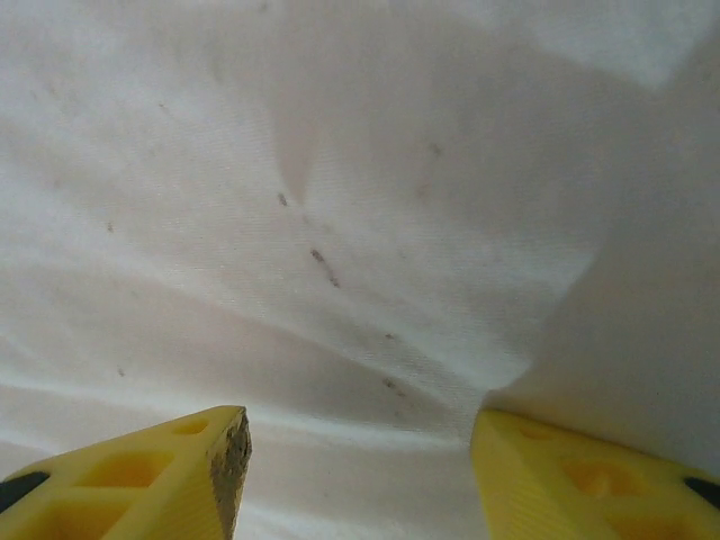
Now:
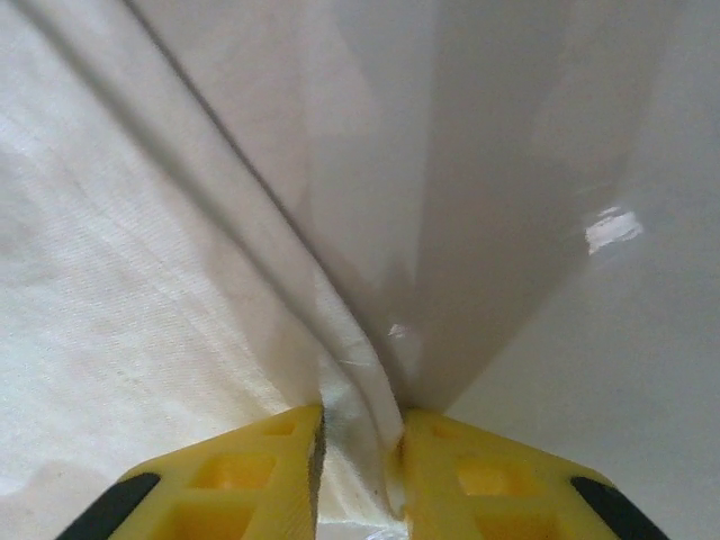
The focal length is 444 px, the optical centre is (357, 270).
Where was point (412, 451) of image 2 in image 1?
on the gripper
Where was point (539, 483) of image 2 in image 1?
on the gripper
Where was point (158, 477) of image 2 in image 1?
on the gripper
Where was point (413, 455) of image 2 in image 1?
on the gripper
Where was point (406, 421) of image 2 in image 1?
on the gripper
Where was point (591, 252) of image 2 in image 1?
out of view
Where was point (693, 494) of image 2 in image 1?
out of view
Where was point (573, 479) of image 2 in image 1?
on the gripper
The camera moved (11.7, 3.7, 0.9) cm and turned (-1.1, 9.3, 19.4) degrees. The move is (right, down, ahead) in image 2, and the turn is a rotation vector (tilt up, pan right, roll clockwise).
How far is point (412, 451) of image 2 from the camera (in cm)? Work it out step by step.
Match in image 1: it moves with the camera, so can't triangulate
Depth by eye: about 7.7 cm
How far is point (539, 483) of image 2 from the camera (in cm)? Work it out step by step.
Match in image 1: it moves with the camera, so can't triangulate
Depth by eye: about 6.3 cm
